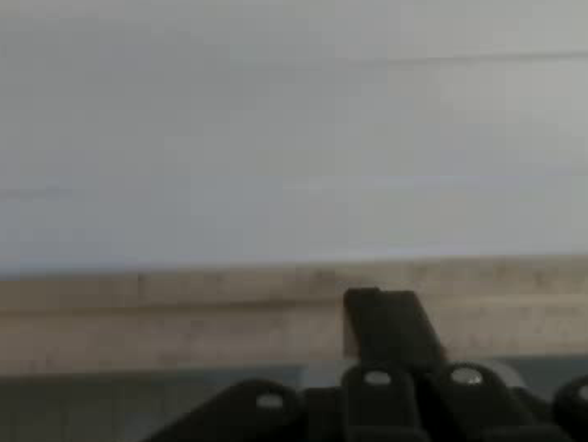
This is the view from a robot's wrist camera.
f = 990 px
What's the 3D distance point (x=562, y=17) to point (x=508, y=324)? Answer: 87 mm.
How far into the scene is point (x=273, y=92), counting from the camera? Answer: 250 mm.
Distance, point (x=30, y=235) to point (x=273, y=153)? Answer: 61 mm.
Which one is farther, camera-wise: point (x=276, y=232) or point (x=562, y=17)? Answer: Point (x=562, y=17).
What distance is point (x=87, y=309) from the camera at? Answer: 227 mm.
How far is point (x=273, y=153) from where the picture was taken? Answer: 240 mm.
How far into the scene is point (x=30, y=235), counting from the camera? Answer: 223 mm.
